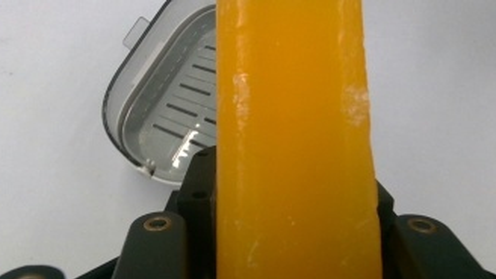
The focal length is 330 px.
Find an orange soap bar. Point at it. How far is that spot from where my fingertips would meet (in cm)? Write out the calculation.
Where the fingertips would meet: at (264, 167), depth ≈ 10.8 cm
Orange soap bar: at (300, 258), depth ≈ 6.9 cm
Ahead = object depth - fingertip depth = 6.9 - 10.8 = -3.9 cm
Right of the fingertips ≈ 0.6 cm
Down from the fingertips ≈ 2.1 cm
Straight-line distance = √(ahead² + right² + down²) = √((-3.9)² + 0.6² + 2.1²) = 4.5 cm
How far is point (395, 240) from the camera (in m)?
0.075
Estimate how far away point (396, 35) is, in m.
0.255
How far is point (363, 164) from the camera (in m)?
0.073
